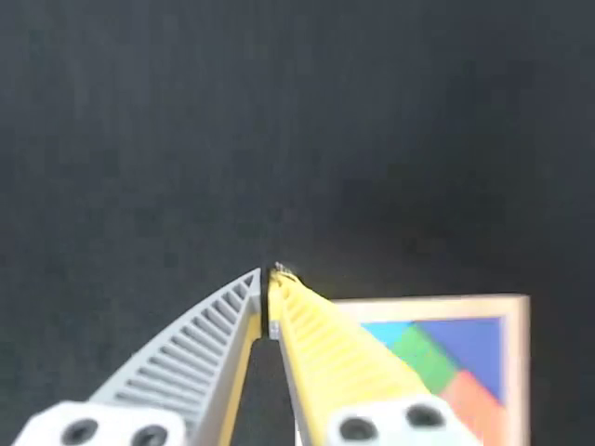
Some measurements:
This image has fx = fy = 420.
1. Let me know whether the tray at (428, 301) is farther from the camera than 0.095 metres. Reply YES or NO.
YES
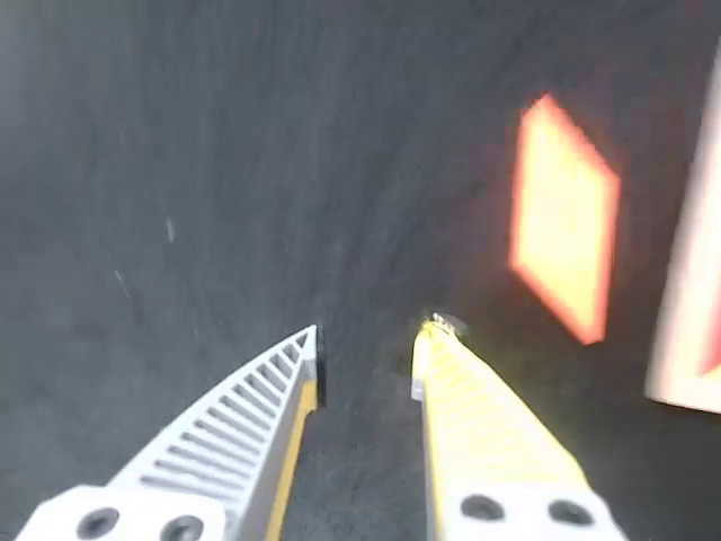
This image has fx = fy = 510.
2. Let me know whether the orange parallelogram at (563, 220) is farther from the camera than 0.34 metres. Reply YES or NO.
NO
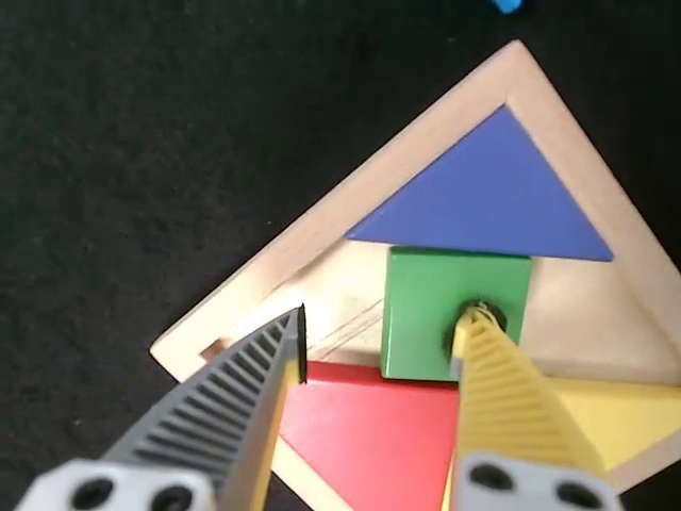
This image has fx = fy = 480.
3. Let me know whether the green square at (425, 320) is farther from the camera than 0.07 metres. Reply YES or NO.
YES
